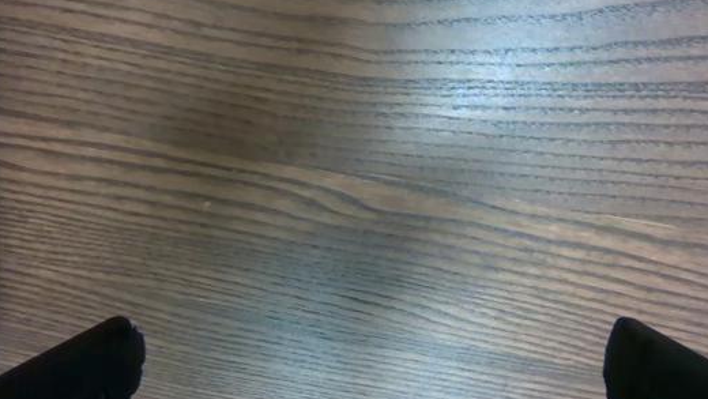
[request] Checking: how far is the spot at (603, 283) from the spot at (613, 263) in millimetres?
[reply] 10
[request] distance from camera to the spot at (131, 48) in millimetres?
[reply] 179
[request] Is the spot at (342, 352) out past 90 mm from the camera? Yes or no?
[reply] Yes.
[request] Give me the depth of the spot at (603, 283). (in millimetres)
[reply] 192
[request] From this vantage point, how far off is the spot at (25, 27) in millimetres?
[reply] 179
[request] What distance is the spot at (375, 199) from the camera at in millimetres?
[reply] 189
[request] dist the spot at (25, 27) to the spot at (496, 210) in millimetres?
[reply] 208
